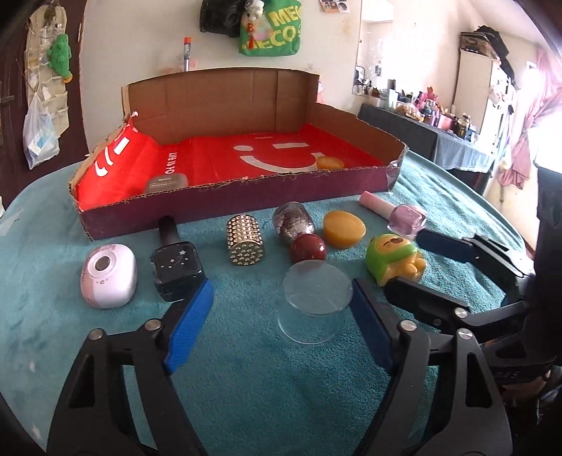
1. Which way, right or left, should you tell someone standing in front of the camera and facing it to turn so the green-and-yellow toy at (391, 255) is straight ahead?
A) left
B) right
A
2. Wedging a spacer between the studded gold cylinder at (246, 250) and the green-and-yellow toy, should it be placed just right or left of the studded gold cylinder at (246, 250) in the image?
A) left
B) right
B
